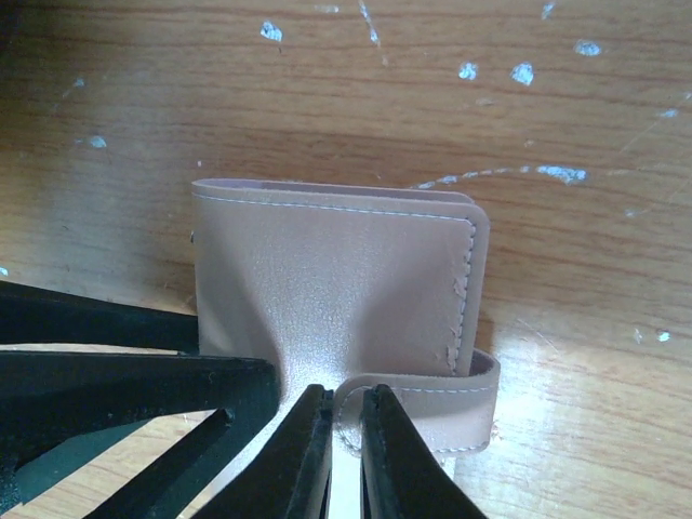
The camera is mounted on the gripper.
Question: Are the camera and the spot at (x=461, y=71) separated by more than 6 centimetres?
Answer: Yep

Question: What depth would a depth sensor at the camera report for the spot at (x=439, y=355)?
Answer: It's roughly 10.0 centimetres from the lens.

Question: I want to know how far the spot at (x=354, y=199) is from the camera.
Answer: Roughly 9.5 centimetres.

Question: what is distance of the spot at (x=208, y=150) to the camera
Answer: I'd estimate 12.5 centimetres.

